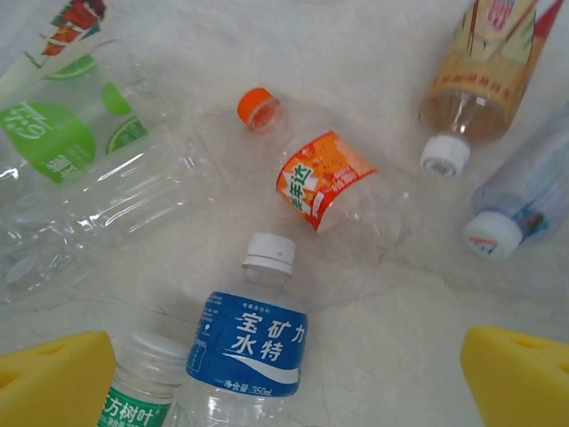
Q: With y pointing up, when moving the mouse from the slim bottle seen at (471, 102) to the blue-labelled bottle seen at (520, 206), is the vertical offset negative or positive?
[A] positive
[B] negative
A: [B] negative
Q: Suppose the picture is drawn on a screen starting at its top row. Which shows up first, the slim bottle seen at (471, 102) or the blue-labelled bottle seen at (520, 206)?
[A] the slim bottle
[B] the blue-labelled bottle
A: [A] the slim bottle
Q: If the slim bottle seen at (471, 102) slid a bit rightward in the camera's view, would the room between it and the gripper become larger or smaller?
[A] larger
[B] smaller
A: [A] larger
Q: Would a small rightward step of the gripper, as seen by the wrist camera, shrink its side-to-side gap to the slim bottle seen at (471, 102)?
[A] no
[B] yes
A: [B] yes
